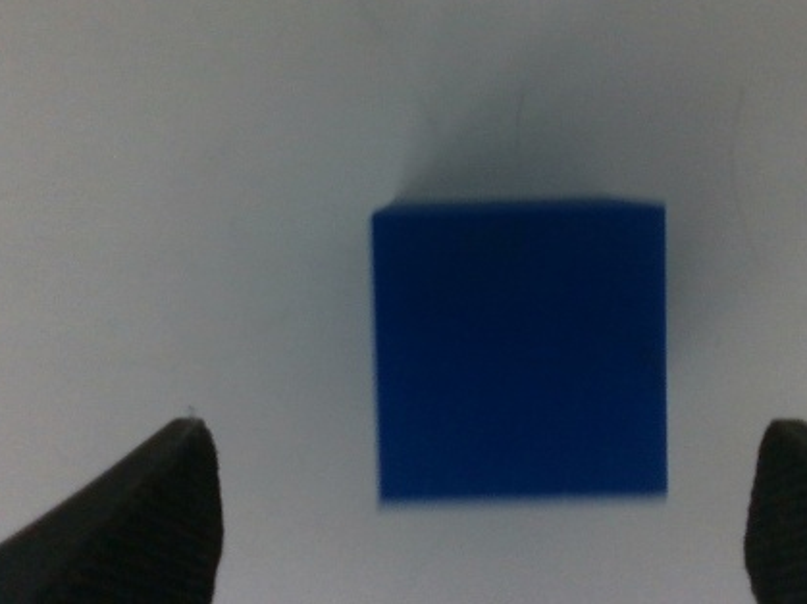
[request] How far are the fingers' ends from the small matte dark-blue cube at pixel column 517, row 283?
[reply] Around 3.8 centimetres
